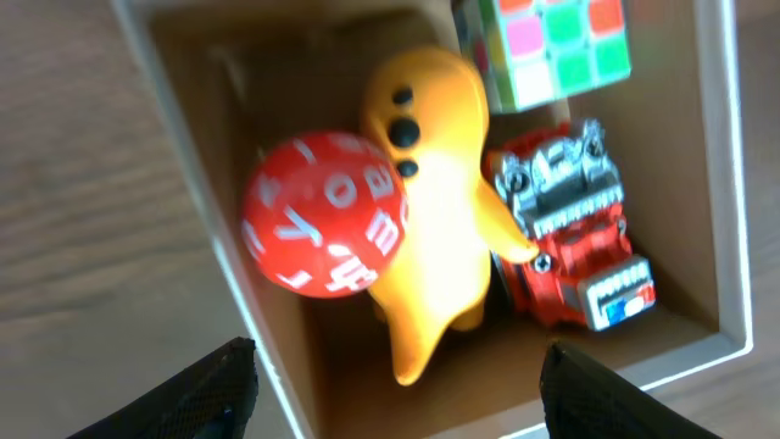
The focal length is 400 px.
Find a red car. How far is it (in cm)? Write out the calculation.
Location: (583, 285)
Edge pixels: (529, 134), (594, 330)
Size in pixels = √((594 − 529)² + (330 − 134)²) = 206 px
Physical size ≈ 9.2 cm
Distance from the camera = focal length × physical size / size in pixels = 400 × 9.2 / 206 = 17.9 cm
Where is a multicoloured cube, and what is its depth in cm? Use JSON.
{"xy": [545, 46], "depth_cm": 16.6}
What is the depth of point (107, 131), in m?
0.206
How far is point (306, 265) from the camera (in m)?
0.131
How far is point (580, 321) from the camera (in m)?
0.182
